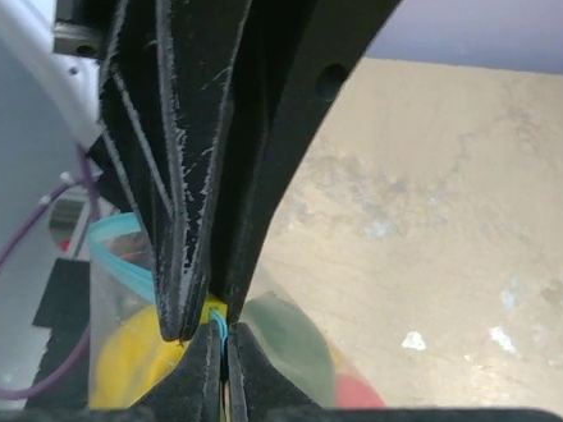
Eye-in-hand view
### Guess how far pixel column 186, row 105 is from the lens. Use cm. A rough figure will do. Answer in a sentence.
Pixel column 186, row 105 has a depth from the camera of 12 centimetres.

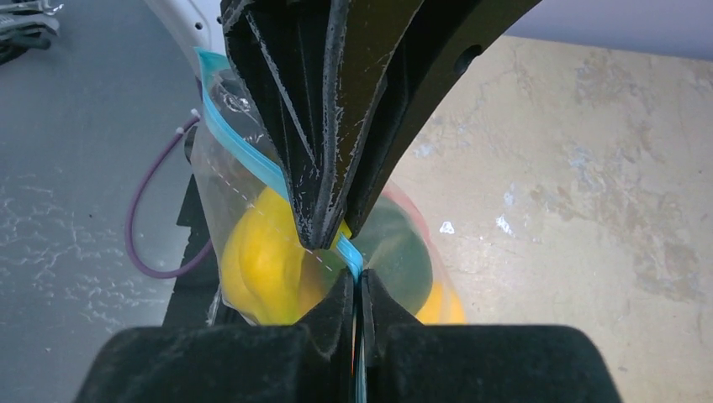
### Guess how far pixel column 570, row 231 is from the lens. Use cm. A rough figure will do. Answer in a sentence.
Pixel column 570, row 231 has a depth from the camera of 44 centimetres.

